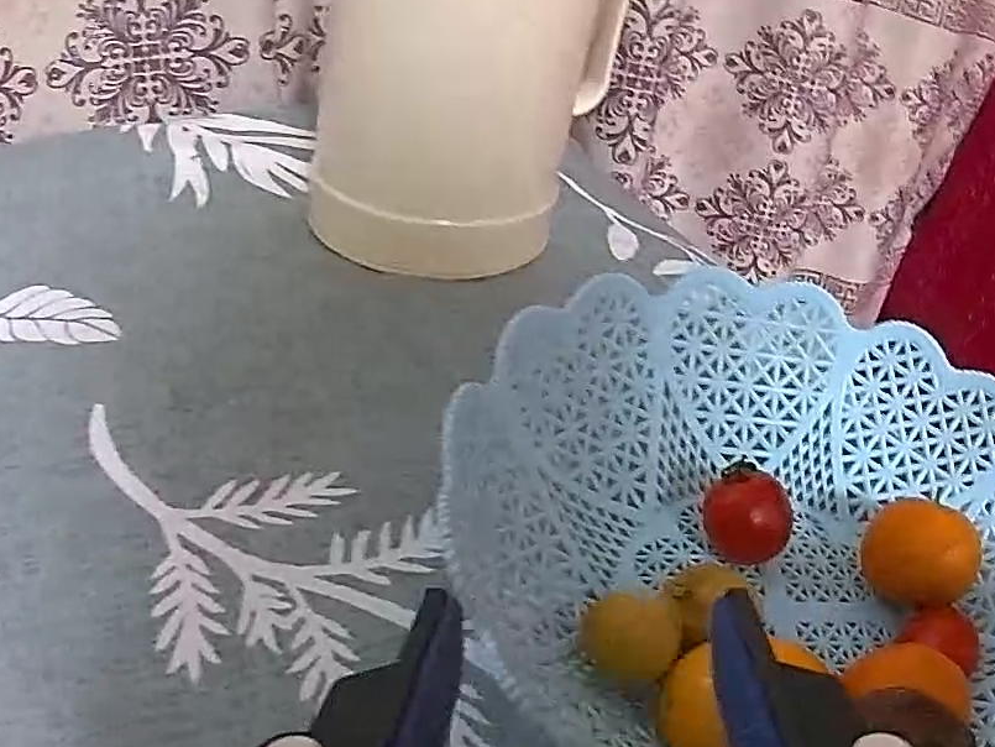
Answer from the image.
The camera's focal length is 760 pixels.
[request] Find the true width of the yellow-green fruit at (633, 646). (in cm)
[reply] 2.6cm
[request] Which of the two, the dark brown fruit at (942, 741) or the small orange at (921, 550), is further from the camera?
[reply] the small orange
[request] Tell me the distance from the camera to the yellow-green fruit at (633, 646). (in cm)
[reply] 18.5cm
